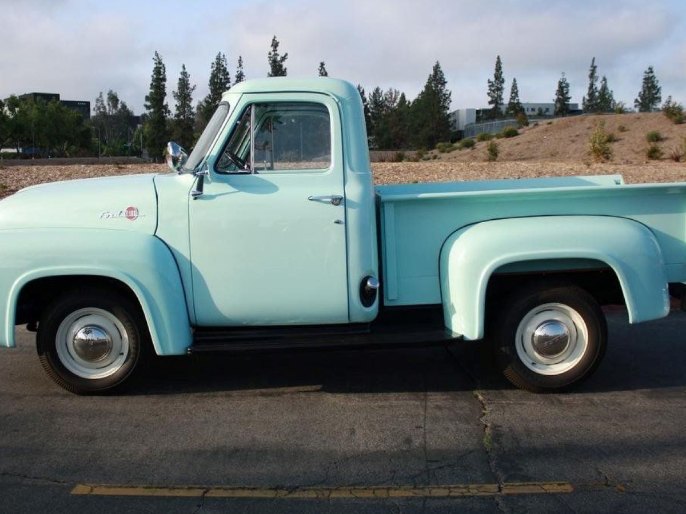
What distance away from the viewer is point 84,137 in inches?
2619

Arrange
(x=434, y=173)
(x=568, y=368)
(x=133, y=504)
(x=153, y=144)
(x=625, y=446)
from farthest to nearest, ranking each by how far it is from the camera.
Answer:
1. (x=153, y=144)
2. (x=434, y=173)
3. (x=568, y=368)
4. (x=625, y=446)
5. (x=133, y=504)

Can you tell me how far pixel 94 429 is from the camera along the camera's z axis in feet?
16.6

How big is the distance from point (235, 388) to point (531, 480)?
250 centimetres

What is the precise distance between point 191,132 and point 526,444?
29.2 m

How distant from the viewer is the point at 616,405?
5.50 meters

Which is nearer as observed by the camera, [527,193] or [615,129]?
[527,193]

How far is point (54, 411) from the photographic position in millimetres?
5396

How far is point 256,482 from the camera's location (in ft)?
14.0

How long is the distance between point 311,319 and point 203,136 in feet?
5.20

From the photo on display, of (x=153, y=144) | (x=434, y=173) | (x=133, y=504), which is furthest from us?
(x=153, y=144)

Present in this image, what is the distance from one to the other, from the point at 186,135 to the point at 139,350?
89.2 feet

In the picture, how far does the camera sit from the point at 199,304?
5345mm

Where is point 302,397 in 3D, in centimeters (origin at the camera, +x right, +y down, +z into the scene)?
(-31, 106, 570)

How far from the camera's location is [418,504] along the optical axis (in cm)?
400

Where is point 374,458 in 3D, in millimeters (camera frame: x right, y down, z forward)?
(191, 1220, 4584)

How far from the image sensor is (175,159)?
5432 mm

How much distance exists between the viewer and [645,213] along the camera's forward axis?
5532 millimetres

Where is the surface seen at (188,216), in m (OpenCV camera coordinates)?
(-1.09, -0.29, 5.30)

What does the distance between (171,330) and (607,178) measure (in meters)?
4.06

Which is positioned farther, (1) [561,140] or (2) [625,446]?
(1) [561,140]

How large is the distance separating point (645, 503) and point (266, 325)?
2.69 m

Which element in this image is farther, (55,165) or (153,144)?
(153,144)
